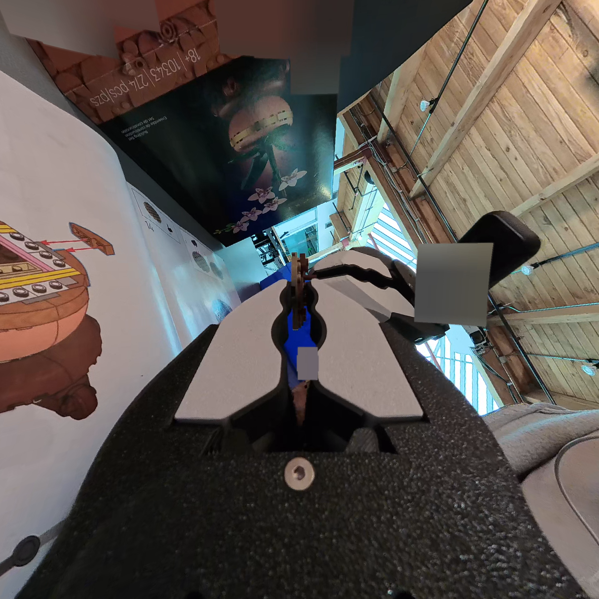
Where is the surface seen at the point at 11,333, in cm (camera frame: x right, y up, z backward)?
(-8.2, -1.0, -7.1)

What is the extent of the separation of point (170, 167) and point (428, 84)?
4650 millimetres

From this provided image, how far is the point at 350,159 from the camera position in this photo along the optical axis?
472.8 cm

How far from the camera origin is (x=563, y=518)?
0.186 metres

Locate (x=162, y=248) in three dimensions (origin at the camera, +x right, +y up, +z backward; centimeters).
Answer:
(-10.3, 3.8, -19.0)

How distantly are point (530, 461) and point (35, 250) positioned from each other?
1.254ft

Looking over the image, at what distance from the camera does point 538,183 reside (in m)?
2.624

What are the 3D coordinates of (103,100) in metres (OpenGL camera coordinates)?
(-0.129, 0.131, -0.165)

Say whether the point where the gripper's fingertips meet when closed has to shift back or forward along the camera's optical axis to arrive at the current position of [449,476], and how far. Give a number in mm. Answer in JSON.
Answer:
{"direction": "back", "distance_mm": 92}

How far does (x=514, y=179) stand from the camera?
111.91 inches

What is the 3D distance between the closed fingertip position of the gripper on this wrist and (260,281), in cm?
47.7

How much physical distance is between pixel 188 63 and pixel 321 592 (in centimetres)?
24.9

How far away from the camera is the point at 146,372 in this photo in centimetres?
10.9

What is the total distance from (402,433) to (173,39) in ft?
0.769

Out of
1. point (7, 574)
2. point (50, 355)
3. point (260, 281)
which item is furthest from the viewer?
point (260, 281)

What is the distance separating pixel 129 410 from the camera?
0.217ft

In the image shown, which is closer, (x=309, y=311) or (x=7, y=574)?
(x=7, y=574)

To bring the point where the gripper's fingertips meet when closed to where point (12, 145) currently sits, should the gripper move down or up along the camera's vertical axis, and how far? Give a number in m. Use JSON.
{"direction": "up", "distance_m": 0.050}

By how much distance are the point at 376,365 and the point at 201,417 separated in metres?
0.052

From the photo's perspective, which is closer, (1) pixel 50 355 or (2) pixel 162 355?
(1) pixel 50 355

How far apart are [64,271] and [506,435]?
15.38 inches

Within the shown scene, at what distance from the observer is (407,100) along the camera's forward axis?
3.915m

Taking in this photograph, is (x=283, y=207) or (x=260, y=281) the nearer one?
(x=283, y=207)

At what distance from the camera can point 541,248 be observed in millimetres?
2902

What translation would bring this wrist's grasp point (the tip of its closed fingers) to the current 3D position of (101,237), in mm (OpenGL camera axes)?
(-91, 20, 28)

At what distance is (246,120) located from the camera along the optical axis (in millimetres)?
219

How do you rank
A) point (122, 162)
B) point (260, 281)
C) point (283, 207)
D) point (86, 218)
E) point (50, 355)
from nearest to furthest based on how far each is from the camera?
1. point (50, 355)
2. point (86, 218)
3. point (122, 162)
4. point (283, 207)
5. point (260, 281)
